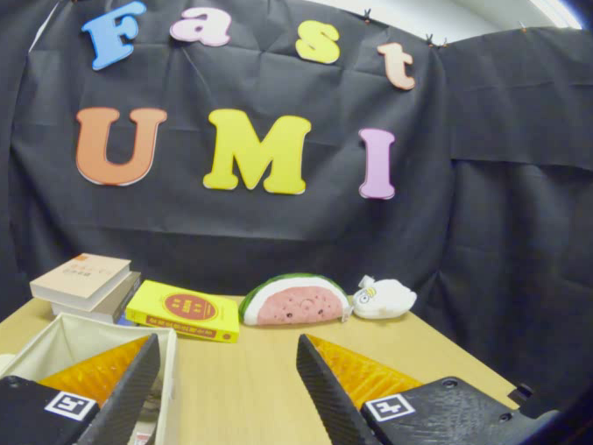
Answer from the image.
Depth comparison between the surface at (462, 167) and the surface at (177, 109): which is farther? surface at (462, 167)
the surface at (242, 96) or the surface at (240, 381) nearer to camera surface at (240, 381)
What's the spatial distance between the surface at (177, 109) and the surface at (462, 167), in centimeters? 126
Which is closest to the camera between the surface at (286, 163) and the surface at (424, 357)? surface at (424, 357)
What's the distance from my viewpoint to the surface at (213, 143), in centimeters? 90
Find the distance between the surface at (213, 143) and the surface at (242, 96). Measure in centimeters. 23
